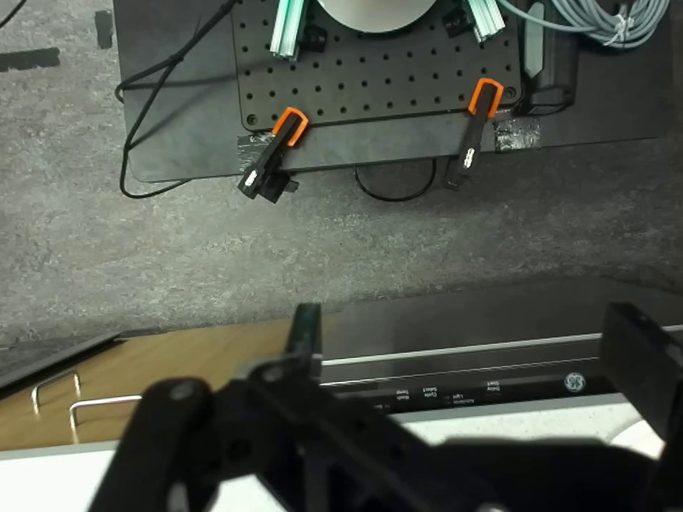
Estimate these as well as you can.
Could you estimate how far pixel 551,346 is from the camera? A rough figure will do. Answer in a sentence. From where the picture was taken, pixel 551,346 is about 60 cm away.
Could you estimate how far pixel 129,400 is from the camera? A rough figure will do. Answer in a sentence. From where the picture was taken, pixel 129,400 is about 70 cm away.
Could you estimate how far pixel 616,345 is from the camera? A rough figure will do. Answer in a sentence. From where the picture was taken, pixel 616,345 is about 15 cm away.
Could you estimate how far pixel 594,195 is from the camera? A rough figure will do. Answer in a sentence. From where the picture was taken, pixel 594,195 is about 120 cm away.
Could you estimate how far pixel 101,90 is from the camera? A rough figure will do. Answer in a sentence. From where the picture was taken, pixel 101,90 is about 133 cm away.
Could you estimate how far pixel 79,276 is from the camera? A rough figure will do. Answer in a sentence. From where the picture was taken, pixel 79,276 is about 138 cm away.
